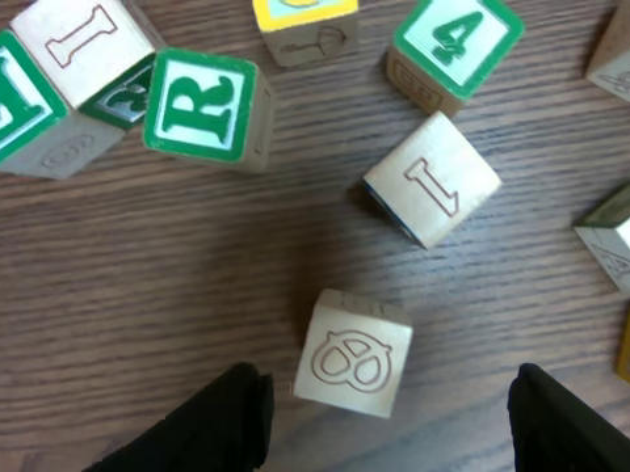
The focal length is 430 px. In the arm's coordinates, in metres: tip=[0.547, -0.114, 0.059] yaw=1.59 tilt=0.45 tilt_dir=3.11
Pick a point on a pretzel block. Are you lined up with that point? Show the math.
Pretzel block: at (353, 354)
Spot straight below the gripper: (370, 350)
Offset right in the image ~ -0.005 m
Offset up in the image ~ -0.002 m
Image right, in the arm's axes = (cos(yaw), sin(yaw)) = (cos(1.59), sin(1.59)) = (-0.019, 1.000)
Image up, in the arm's axes = (-sin(yaw), cos(yaw)) = (-1.000, -0.019)
Move = offset right * image right + offset up * image up = -0.005 * (-0.019, 1.000) + (-0.002) * (-1.000, -0.019) = (0.002, -0.005) m
Target = tip + move = (0.547, -0.114) + (0.002, -0.005) = (0.549, -0.119) m
Distance to move = sqrt(0.002**2 + (-0.005)**2) = 0.005 m
Lined up (within 0.02 m)? 0.005 < 0.02, so yes
